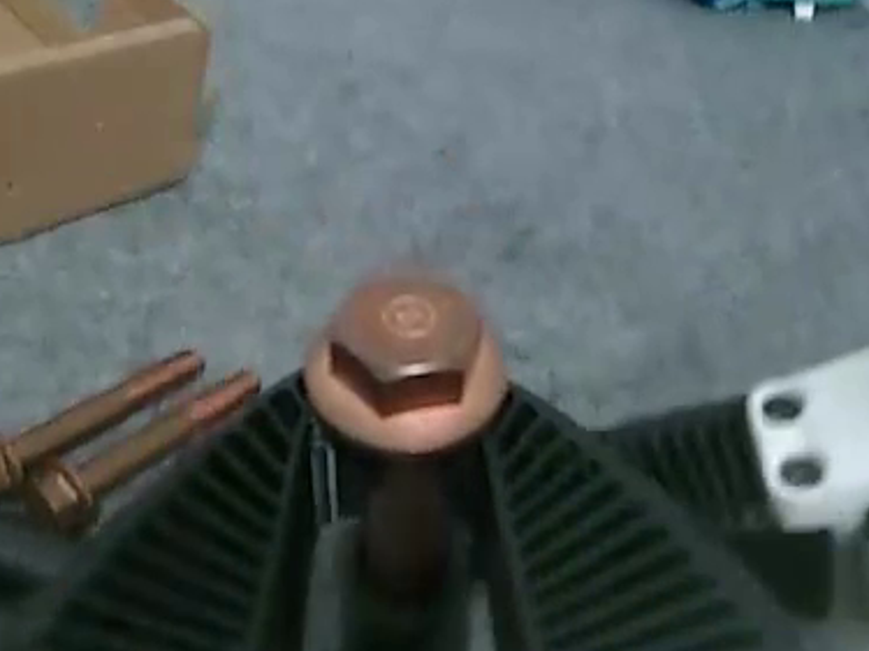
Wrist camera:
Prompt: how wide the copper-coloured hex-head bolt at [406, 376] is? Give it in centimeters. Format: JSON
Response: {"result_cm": 2.0}

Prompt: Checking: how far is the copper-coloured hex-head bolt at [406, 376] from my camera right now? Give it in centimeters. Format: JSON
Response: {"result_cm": 10.8}

